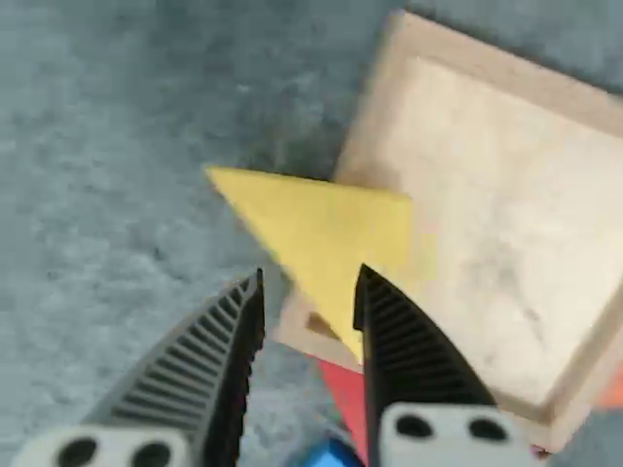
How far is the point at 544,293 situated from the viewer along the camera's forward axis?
15.6cm

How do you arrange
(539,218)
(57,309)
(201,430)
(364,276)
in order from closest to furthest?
(201,430), (364,276), (539,218), (57,309)

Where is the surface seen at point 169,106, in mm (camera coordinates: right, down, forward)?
(-48, -44, 151)

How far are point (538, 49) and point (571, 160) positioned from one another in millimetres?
36

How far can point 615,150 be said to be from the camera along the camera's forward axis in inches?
5.50

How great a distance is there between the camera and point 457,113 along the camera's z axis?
0.464ft

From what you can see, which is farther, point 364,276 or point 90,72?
point 90,72

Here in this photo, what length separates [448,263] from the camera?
15.6 cm

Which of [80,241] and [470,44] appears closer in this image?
[470,44]

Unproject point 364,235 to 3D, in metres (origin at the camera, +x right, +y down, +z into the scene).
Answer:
(0.019, 0.000, 0.155)

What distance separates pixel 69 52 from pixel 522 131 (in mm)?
154

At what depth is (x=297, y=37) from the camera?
0.141 m

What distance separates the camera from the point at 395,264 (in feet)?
0.520

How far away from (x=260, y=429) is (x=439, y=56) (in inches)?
6.38

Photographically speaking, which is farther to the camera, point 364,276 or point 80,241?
point 80,241

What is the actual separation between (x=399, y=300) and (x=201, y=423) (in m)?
0.056

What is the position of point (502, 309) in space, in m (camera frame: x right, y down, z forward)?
(0.070, 0.027, 0.159)

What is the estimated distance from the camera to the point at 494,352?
6.49 inches

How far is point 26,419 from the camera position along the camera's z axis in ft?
0.673

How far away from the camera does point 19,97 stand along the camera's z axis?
6.22 inches

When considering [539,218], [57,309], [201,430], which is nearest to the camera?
[201,430]

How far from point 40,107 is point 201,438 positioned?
140mm

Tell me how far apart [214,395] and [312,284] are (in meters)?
0.081
